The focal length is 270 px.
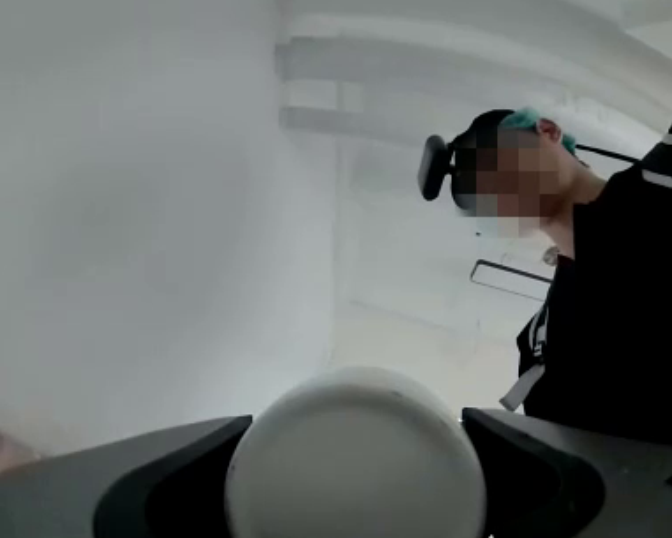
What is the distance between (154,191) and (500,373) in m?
3.367

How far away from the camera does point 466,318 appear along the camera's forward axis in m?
2.654

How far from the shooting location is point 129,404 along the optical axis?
540mm

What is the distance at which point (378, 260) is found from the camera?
2560 mm

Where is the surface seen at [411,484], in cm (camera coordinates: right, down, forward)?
(2.2, 6.7, 6.6)

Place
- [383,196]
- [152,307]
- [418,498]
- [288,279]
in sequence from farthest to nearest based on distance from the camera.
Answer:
[383,196]
[288,279]
[152,307]
[418,498]

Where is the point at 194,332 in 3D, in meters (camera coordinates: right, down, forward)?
(-0.430, 0.188, 0.753)

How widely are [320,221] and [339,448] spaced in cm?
153.0

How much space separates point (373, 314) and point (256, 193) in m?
2.351

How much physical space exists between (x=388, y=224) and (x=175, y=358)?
1.921 meters

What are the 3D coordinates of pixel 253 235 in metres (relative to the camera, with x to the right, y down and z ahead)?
(-0.302, -0.122, 0.952)

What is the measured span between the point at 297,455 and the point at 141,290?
0.648 m

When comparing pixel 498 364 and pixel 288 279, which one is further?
pixel 498 364

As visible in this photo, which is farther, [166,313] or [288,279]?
[288,279]

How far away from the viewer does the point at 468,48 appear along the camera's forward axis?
0.574 m

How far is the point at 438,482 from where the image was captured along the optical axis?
0.064 m

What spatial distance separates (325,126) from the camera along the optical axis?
0.875 m

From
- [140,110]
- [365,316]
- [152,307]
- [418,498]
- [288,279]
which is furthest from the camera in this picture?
[365,316]

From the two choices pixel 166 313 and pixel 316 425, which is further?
pixel 166 313

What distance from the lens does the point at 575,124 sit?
1.806 ft

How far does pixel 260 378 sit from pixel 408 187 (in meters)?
1.647

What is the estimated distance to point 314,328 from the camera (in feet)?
6.442

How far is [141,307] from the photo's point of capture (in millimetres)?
557
